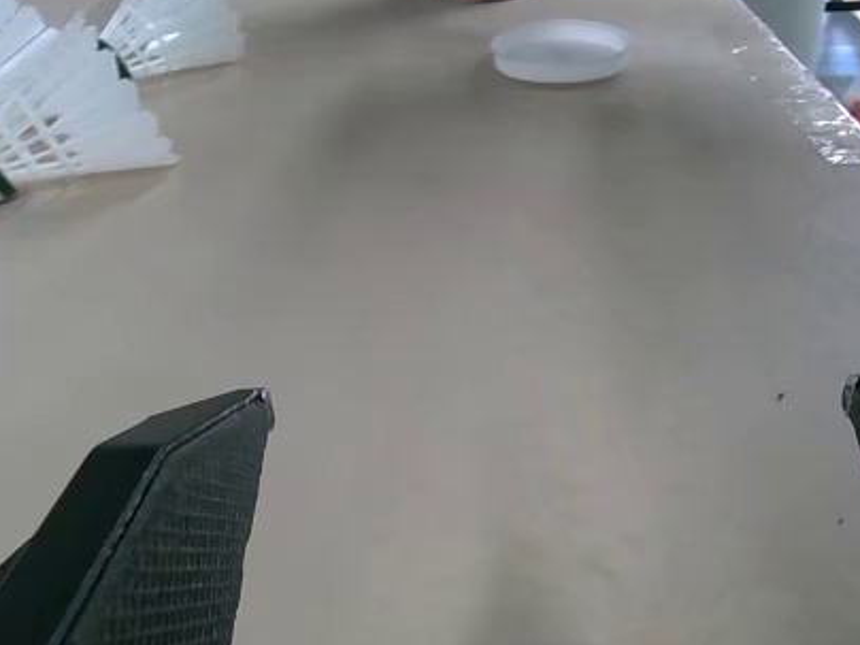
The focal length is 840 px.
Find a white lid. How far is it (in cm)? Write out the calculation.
Position in the image: (554, 50)
Opposite edges: (492, 51), (629, 51)
Apparent size = 629 - 492 = 137 px
Real size: about 6.8 cm
Distance = focal length * real size / apparent size = 840 * 6.8 / 137 = 41.7 cm
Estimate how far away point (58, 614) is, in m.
0.06
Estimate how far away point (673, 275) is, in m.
0.25
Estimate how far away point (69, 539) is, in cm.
6.5
